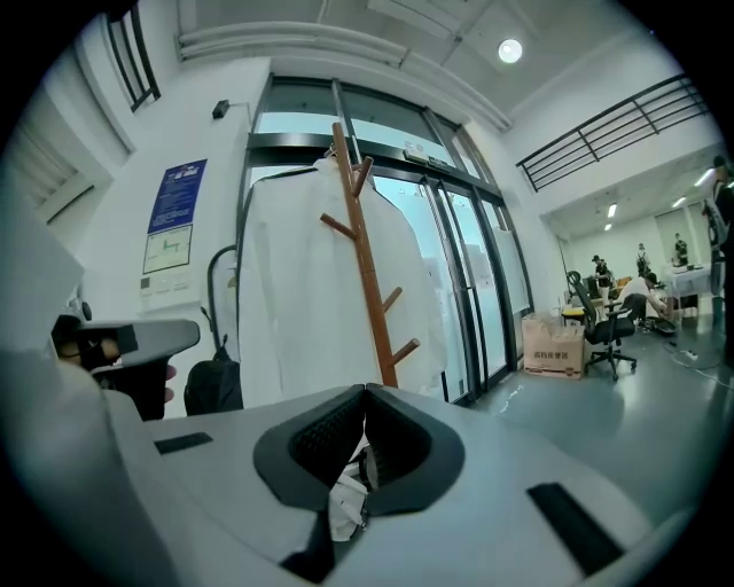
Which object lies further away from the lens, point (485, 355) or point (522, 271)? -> point (522, 271)
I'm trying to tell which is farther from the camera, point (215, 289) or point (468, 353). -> point (468, 353)
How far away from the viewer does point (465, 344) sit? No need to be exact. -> 1.5 meters
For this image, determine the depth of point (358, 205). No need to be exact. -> 0.4 meters
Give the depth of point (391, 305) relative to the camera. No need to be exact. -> 0.4 meters
